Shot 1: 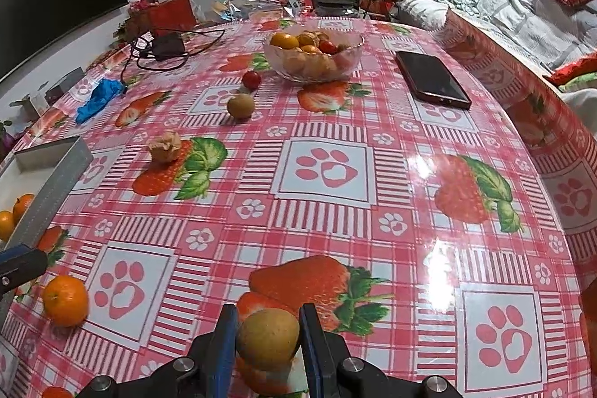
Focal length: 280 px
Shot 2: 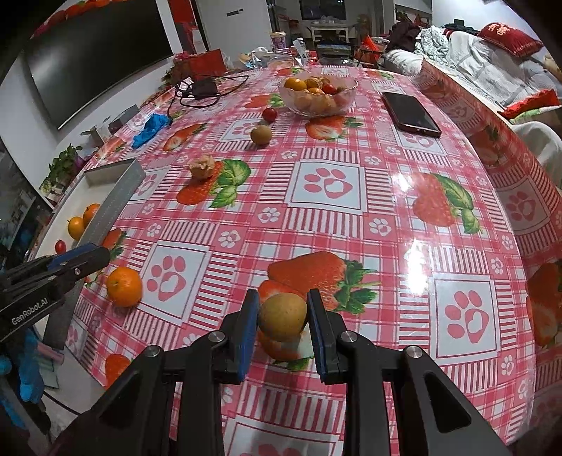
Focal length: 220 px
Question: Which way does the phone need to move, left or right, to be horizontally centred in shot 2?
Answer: left

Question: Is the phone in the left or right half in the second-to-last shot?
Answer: right

